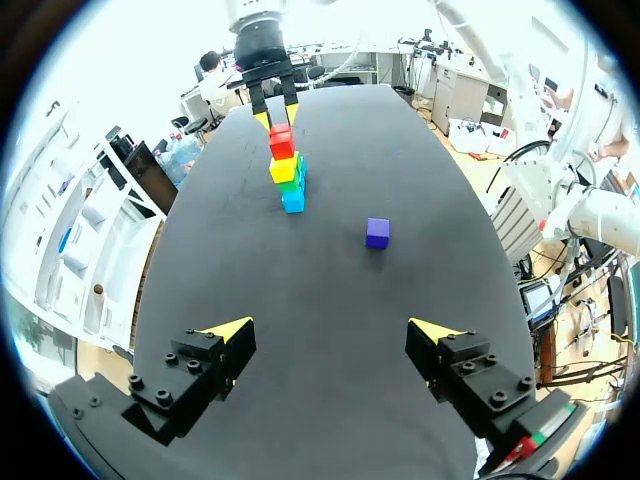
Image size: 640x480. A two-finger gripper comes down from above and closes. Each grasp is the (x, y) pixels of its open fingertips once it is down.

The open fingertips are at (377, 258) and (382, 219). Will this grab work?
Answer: Yes

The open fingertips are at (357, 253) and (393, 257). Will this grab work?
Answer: No

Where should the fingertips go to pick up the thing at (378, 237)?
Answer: [[359, 235], [394, 238]]

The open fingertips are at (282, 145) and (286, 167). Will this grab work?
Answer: No

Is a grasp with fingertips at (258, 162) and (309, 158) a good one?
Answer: Yes

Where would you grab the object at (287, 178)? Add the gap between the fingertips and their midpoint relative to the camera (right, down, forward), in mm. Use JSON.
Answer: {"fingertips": [[267, 154], [302, 147]], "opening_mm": 57, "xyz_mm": [-70, -147, 301]}

